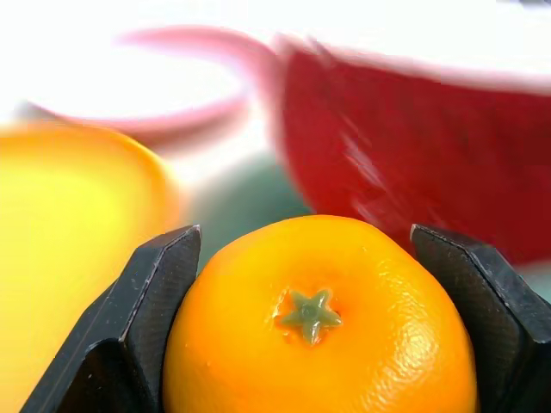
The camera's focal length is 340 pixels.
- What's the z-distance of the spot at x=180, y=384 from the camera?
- Looks like 6.5cm.
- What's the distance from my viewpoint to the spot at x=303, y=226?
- It's about 8.6cm away.
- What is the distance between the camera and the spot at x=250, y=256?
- That's 7.9cm.
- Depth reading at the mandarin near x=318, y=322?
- Its depth is about 6.8cm.
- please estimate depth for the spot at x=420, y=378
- The spot at x=420, y=378 sits about 5.9cm away.
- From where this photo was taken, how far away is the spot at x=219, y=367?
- Somewhere near 6.3cm.
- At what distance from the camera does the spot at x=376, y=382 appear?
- Roughly 5.9cm.
